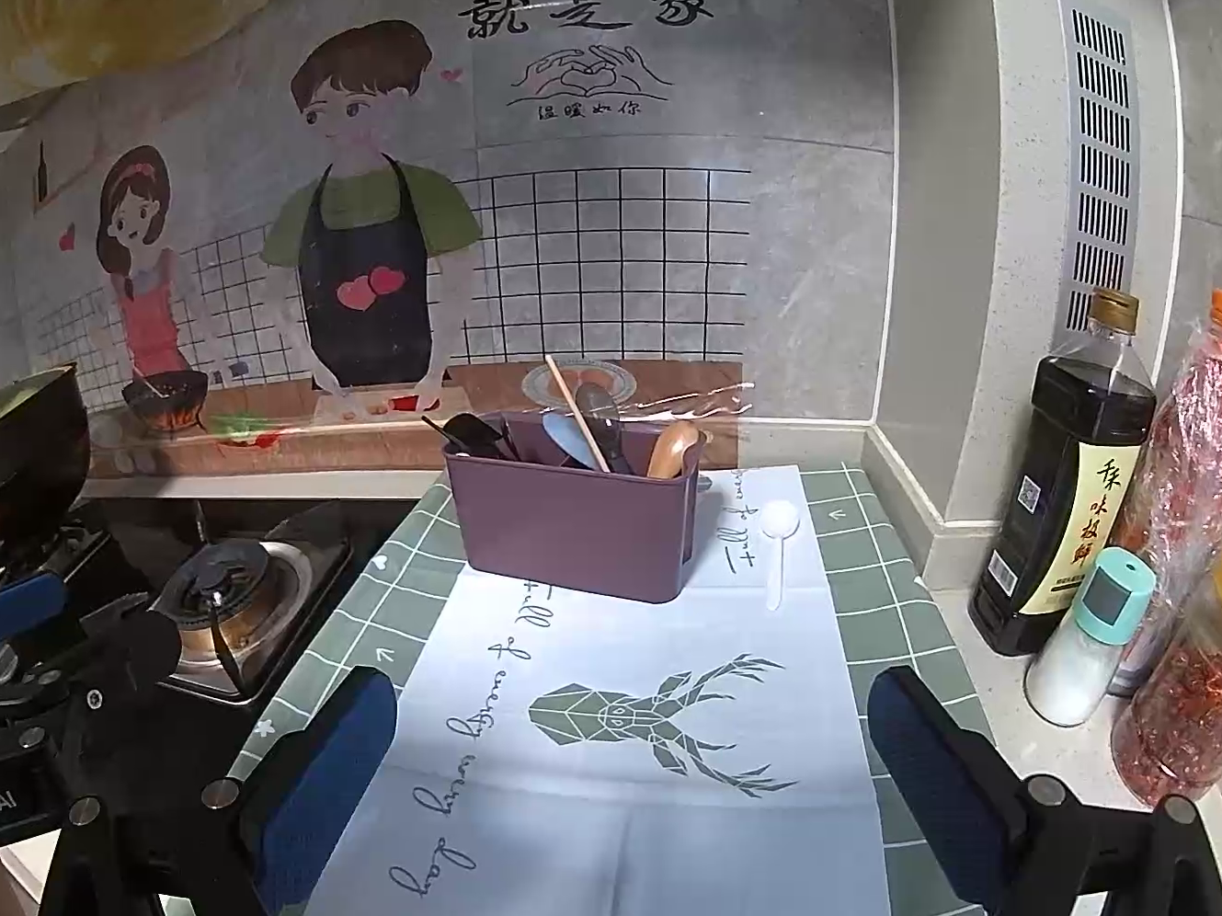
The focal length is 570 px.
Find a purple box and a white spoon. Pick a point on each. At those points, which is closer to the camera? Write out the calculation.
Purple box: pixel (560, 525), depth ~ 40.8 cm
White spoon: pixel (780, 521), depth ~ 50.0 cm
Comparison: 40.8 < 50.0
Answer: purple box
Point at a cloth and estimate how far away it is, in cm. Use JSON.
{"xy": [611, 841], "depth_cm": 25.7}
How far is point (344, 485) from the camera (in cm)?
59.5
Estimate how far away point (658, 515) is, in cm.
38.3
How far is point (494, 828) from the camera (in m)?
0.26
